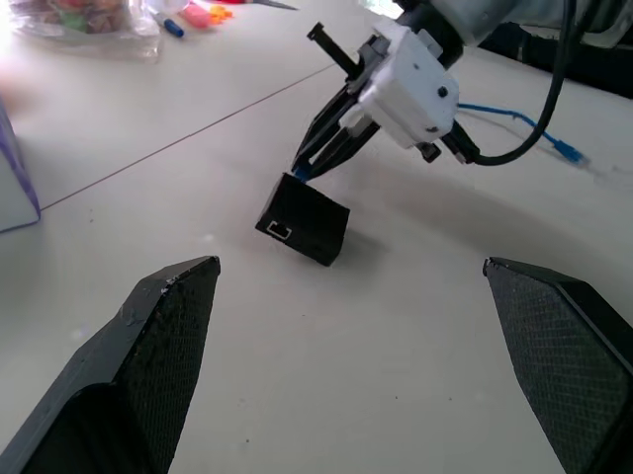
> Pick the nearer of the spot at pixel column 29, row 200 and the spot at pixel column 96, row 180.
spot at pixel column 29, row 200
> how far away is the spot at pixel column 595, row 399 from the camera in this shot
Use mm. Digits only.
62
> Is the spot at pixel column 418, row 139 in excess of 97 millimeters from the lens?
Yes.
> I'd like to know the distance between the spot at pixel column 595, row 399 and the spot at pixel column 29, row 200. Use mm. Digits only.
284
